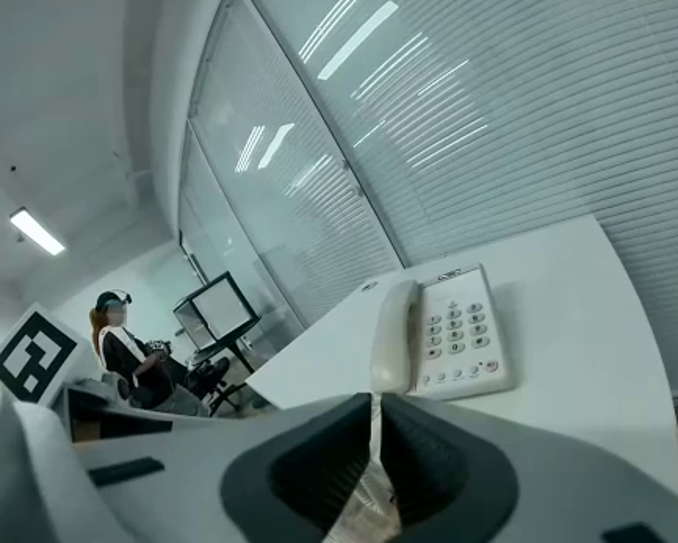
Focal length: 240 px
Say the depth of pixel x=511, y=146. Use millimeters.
Around 434 millimeters.

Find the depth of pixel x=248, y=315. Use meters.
Around 1.788 meters.

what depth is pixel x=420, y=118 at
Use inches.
Around 22.0 inches.

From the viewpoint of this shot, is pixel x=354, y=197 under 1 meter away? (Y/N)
Y.

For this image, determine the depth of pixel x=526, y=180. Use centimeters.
Around 44.3 centimeters.

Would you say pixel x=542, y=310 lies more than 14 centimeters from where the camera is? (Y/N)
Y.

